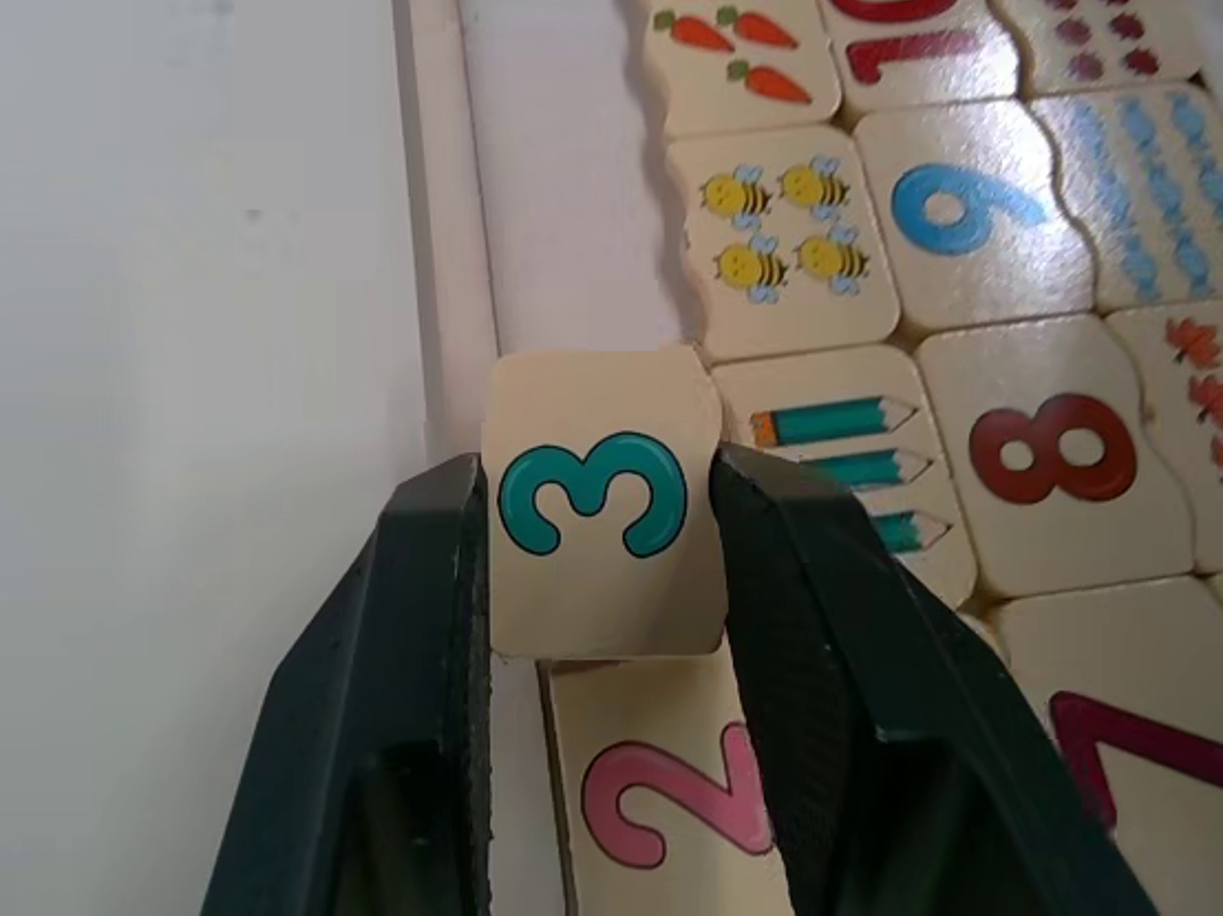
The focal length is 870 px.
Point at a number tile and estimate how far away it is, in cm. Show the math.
Pixel: (1073, 506)
Opposite edges: (1020, 324), (1097, 582)
Size in the image = sqrt((1097 - 1020)^2 + (582 - 324)^2) = 269 px
Real size: about 3.5 cm
Depth = focal length * real size / size in the image = 870 * 3.5 / 269 = 11.3 cm
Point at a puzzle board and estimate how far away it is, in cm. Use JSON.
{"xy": [1078, 398], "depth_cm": 11.5}
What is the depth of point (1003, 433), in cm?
11.4
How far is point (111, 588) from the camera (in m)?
0.116
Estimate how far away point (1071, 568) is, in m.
0.108
